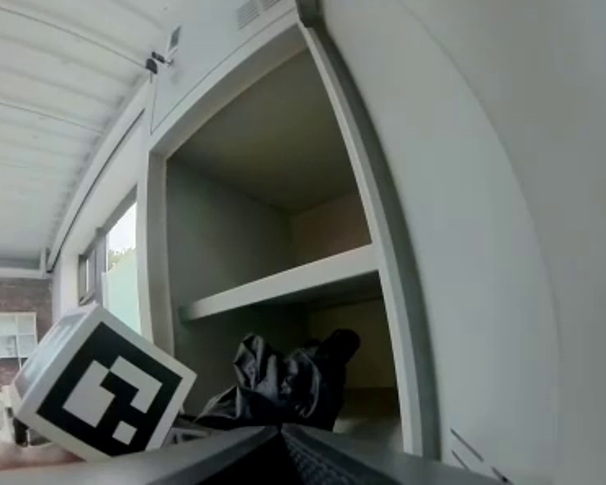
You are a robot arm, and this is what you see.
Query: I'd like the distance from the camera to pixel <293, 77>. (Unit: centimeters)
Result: 24.6
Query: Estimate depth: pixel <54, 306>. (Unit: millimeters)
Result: 2377
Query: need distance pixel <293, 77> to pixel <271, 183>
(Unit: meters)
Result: 0.218
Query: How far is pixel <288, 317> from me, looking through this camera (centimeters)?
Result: 48.6
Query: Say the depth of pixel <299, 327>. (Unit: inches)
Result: 20.2
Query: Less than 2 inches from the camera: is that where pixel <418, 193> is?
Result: no
